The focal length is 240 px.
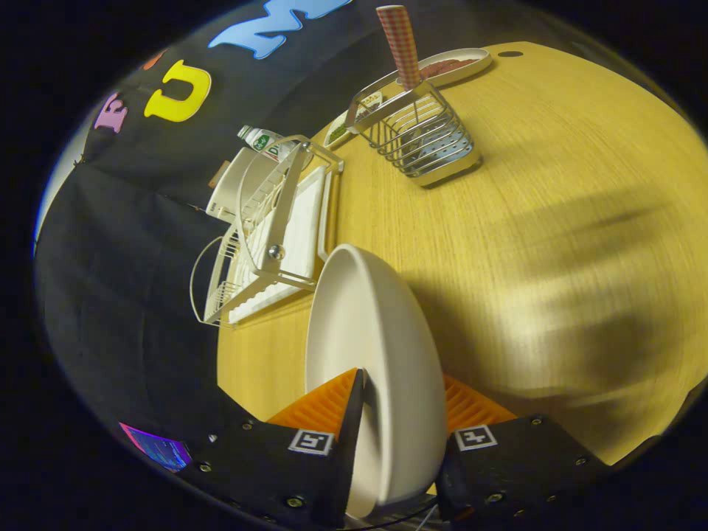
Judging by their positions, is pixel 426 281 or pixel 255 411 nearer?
pixel 426 281

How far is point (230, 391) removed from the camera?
479 mm

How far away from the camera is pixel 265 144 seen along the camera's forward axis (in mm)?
432

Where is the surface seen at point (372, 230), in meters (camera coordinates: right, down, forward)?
(0.018, -0.041, 0.244)

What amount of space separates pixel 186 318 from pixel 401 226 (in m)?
0.931

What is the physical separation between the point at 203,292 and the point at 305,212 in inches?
31.68

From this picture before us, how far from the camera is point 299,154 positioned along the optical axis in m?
0.297

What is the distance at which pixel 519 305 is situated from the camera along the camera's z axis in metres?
0.116

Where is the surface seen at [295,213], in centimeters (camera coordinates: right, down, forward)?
(-10.2, -10.1, 39.8)

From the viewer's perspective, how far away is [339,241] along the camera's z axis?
0.919 ft

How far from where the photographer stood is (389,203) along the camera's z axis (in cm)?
23.9

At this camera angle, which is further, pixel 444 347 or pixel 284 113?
pixel 284 113

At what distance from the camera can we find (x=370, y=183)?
0.280 m

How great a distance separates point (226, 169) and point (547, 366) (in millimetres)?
711

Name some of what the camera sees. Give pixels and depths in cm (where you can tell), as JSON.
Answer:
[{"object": "checked spoon handle", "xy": [400, 44]}, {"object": "white plate", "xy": [376, 347]}, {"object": "dish rack", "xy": [265, 237]}, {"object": "wooden table", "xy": [576, 184], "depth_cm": 10.3}]

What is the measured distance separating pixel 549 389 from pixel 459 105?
34.4cm

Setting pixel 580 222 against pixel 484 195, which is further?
pixel 484 195

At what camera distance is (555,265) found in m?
0.106
